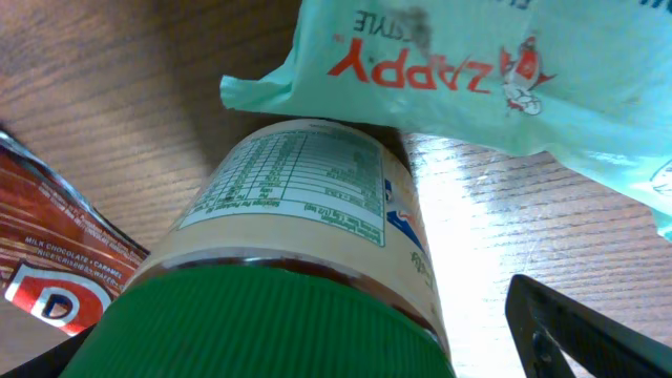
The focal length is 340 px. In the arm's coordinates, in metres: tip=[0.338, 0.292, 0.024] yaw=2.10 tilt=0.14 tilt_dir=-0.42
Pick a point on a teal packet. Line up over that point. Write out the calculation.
Teal packet: at (521, 77)
Where the gripper would land: (343, 238)
Offset right in the image ≈ 0.036 m
Offset up in the image ≈ 0.064 m
Image right, in the arm's axes = (cos(yaw), sin(yaw)) = (cos(2.10), sin(2.10)) = (-0.505, 0.863)
Image up, in the arm's axes = (-sin(yaw), cos(yaw)) = (-0.863, -0.505)
Move = offset right × image right + offset up × image up = 0.036 × (-0.505, 0.863) + 0.064 × (-0.863, -0.505) = (-0.073, -0.001) m
Target = tip + move = (0.338, 0.292) + (-0.073, -0.001) = (0.265, 0.291) m
Distance to move = √((-0.073)² + (-0.001)²) = 0.073 m
Lined up before the move (within 0.02 m)? 0.073 ≥ 0.02, so no
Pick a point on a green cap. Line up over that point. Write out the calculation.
Green cap: at (215, 320)
Where the gripper would land: (343, 238)
Offset right in the image ≈ -0.012 m
Offset up in the image ≈ 0.036 m, after correcting for the viewing angle (in raw pixels, the point is below the landing spot)
Image right, in the arm's axes = (cos(yaw), sin(yaw)) = (cos(2.10), sin(2.10)) = (-0.505, 0.863)
Image up, in the arm's axes = (-sin(yaw), cos(yaw)) = (-0.863, -0.505)
Move = offset right × image right + offset up × image up = -0.012 × (-0.505, 0.863) + 0.036 × (-0.863, -0.505) = (-0.025, -0.029) m
Target = tip + move = (0.338, 0.292) + (-0.025, -0.029) = (0.313, 0.263) m
Distance to move = √((-0.025)² + (-0.029)²) = 0.038 m
Lined up before the move (within 0.02 m)? 0.038 ≥ 0.02, so no
